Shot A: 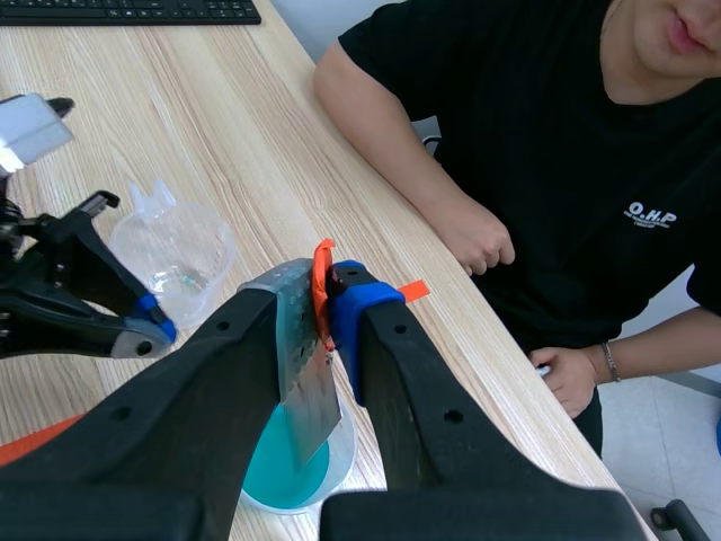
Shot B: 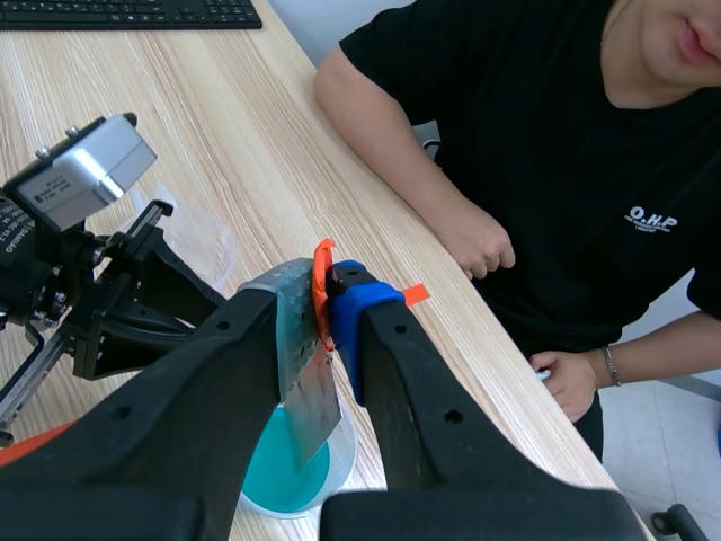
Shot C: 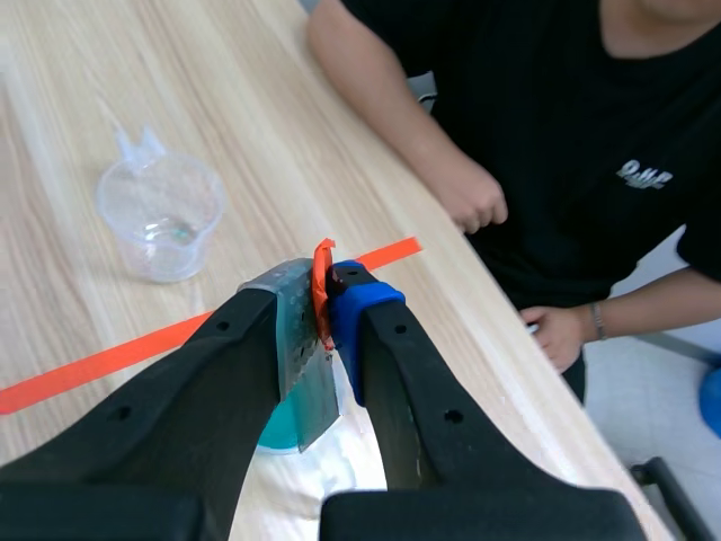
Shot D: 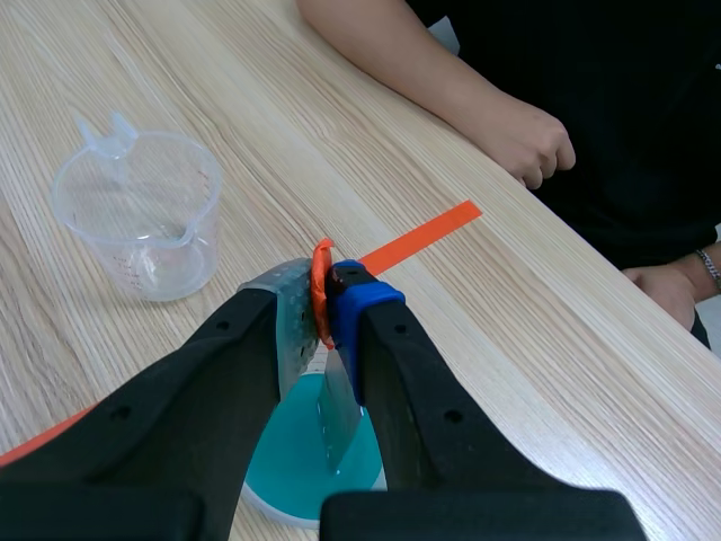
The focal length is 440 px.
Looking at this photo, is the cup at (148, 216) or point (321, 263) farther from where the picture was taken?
the cup at (148, 216)
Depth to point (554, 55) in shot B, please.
19.6 inches
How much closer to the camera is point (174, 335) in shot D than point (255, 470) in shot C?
2.0 inches
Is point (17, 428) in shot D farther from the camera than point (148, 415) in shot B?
yep
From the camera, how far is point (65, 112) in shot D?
15.8 inches
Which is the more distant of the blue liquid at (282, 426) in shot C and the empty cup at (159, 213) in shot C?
the empty cup
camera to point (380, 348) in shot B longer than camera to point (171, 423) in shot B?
yep
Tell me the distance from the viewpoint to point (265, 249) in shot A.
18.9 inches
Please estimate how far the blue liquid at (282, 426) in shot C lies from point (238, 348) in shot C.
11.5 inches
